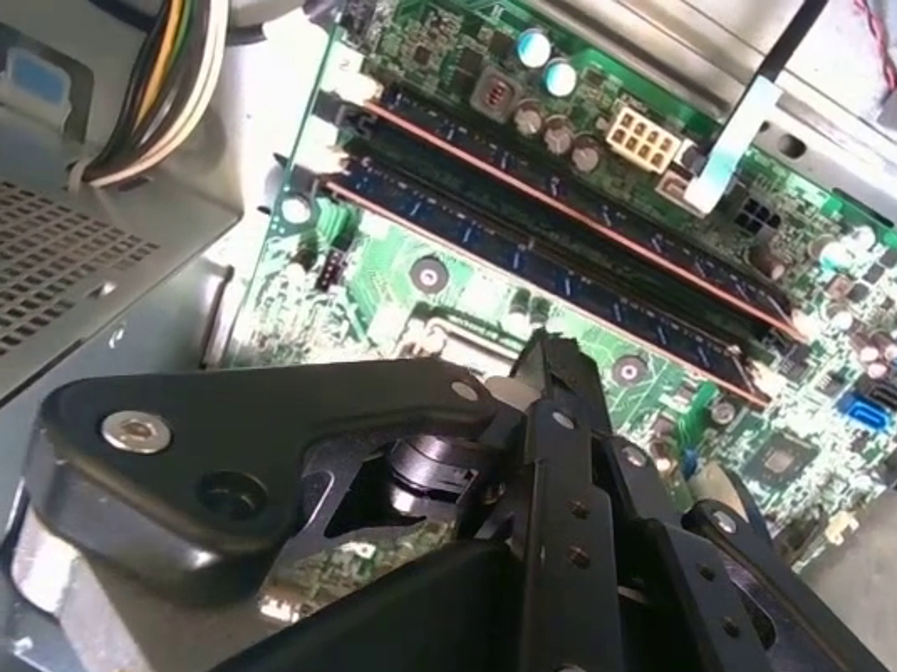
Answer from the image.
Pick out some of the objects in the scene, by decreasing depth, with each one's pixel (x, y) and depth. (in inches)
1. black RAM module: [720, 280]; 7.4 in
2. multicolored wire bundle: [176, 71]; 6.9 in
3. black RAM module: [371, 183]; 6.9 in
4. white cable connector: [762, 96]; 6.8 in
5. perforated metal box: [72, 263]; 5.9 in

